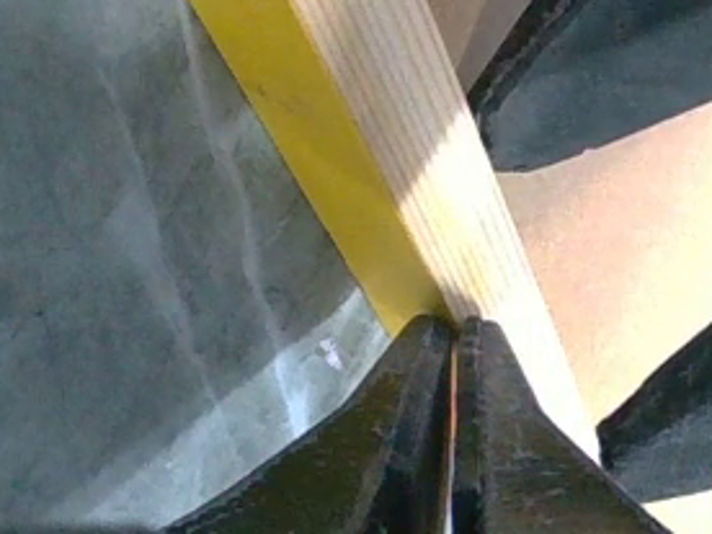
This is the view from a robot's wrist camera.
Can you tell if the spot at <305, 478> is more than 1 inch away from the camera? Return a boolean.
true
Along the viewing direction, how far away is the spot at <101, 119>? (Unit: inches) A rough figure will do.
5 inches
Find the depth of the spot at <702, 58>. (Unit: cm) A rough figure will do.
13 centimeters
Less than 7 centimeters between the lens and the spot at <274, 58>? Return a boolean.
false
